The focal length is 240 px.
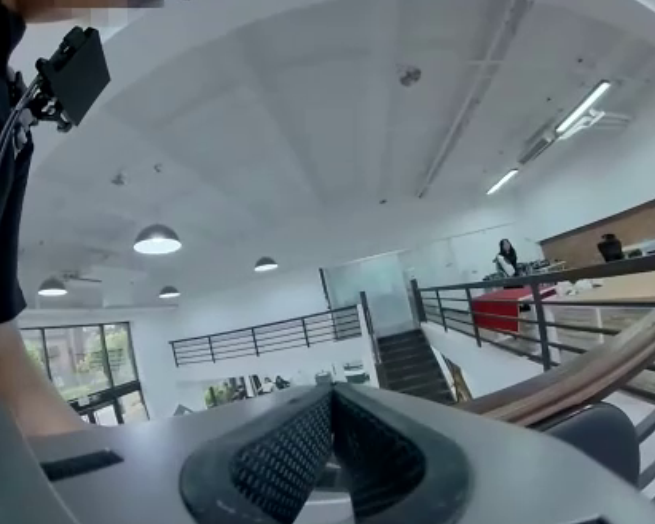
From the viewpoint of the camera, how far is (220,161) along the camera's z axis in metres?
3.217

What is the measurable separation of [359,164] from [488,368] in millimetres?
3784

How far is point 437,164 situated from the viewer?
4.282 m

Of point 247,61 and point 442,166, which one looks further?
point 442,166

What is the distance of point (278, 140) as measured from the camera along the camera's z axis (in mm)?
3147

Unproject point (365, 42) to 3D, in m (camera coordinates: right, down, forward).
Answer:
(0.364, -2.209, 1.885)

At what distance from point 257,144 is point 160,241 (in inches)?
72.59

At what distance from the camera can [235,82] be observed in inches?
82.14

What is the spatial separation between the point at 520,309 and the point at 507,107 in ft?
9.830

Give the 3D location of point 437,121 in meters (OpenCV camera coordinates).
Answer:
(1.669, -2.156, 3.159)

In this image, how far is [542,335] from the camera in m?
1.536

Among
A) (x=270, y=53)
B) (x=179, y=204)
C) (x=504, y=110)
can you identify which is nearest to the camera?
(x=270, y=53)

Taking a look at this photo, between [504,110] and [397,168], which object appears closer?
[504,110]

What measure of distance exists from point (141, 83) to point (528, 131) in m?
5.687

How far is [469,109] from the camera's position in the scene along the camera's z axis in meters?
2.786

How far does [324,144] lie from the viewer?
3.411 m

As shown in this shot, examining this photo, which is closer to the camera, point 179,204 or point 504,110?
point 504,110

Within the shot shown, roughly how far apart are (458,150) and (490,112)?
1.039 m

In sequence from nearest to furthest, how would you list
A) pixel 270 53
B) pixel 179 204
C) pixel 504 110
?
pixel 270 53 < pixel 504 110 < pixel 179 204

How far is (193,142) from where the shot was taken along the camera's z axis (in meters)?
2.708

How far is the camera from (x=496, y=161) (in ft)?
14.092

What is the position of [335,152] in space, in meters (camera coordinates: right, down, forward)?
(0.122, -1.777, 3.664)

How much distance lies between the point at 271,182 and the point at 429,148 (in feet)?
9.470
